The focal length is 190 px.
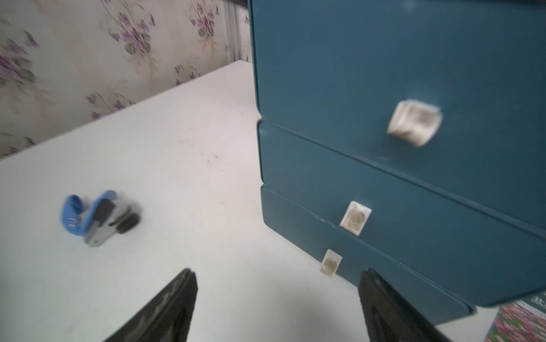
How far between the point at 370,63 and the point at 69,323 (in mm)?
312

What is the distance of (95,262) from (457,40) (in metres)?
0.340

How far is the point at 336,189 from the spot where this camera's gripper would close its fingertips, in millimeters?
79

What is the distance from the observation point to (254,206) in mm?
269

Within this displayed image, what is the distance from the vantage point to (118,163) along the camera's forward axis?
32.6 cm

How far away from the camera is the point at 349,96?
0.105 metres

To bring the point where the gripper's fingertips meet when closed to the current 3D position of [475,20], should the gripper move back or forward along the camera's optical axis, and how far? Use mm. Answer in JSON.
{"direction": "back", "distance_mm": 26}

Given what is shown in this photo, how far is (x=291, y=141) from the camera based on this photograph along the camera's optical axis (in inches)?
5.73

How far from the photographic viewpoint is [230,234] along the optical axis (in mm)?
241

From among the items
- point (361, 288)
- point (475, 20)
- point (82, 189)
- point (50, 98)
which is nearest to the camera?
point (475, 20)

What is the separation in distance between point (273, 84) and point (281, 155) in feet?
0.174

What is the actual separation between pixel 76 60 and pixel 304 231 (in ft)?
1.837

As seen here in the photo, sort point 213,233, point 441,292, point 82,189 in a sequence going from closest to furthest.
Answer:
point 441,292 < point 213,233 < point 82,189

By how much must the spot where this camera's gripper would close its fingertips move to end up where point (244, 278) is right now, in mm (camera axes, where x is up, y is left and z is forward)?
(-58, 31, 113)

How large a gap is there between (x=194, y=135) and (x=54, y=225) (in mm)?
225

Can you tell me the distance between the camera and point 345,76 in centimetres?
10.1

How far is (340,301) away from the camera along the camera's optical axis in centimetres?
19.5

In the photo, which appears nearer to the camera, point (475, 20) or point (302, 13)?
point (475, 20)

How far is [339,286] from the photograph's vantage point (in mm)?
204

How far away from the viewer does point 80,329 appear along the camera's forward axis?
0.176m

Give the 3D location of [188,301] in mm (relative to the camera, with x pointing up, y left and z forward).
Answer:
(-55, 38, 87)

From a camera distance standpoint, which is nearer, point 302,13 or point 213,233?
point 302,13

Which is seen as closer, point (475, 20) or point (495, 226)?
point (475, 20)

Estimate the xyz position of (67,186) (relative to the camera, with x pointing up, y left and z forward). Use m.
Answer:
(-0.022, 0.313, 0.291)

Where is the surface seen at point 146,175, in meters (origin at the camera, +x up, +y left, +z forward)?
(-0.008, 0.204, 0.308)

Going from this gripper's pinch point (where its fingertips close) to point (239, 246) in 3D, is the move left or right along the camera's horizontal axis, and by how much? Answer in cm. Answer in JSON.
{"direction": "left", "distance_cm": 4.1}

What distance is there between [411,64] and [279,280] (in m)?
0.205
